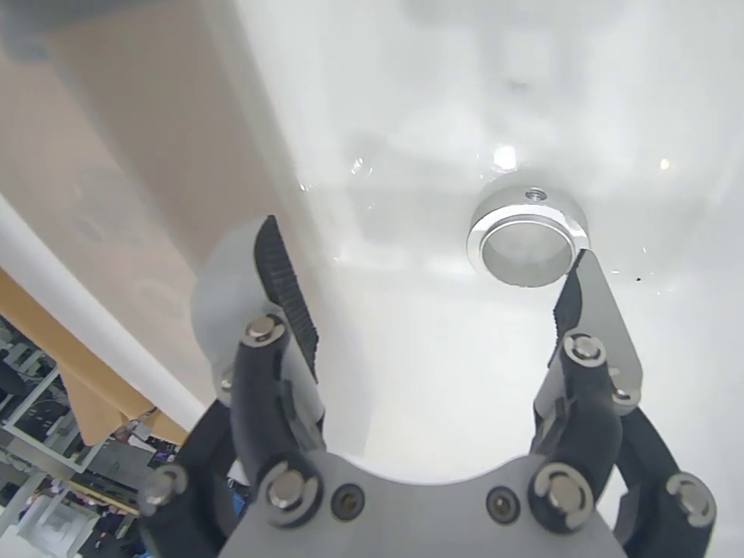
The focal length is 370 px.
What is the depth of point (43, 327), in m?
0.260
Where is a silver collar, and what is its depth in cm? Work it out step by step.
Pixel: (528, 235)
Edge pixels: (502, 282), (554, 185)
Size in pixels = sqrt((554 - 502)^2 + (282 - 185)^2) = 110 px
Actual size ≈ 4.7 cm
Depth = focal length * actual size / size in pixels = 370 * 4.7 / 110 = 15.8 cm
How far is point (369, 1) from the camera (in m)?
0.113
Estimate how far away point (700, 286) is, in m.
0.158
